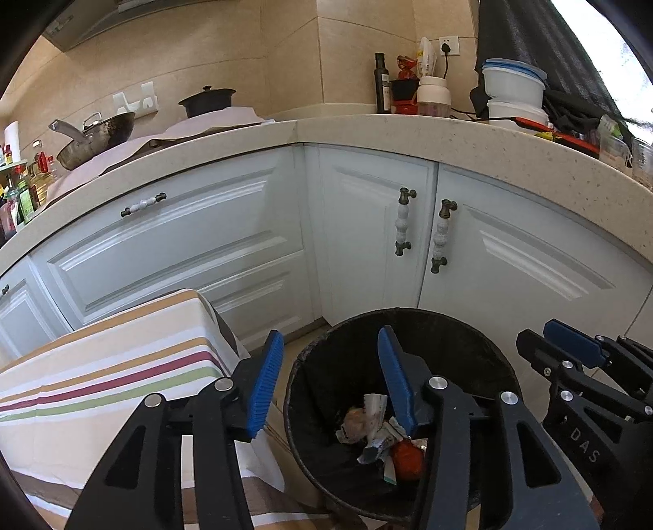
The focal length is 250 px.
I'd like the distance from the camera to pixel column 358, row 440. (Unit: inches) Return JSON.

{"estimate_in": 12.8}

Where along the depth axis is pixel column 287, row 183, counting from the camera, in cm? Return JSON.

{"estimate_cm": 62.2}

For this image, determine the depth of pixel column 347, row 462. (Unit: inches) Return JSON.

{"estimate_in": 10.2}

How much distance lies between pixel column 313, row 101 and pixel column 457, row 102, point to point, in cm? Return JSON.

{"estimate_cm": 49.7}

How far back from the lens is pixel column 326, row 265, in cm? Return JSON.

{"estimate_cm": 74.3}

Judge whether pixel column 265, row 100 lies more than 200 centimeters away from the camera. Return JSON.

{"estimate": false}

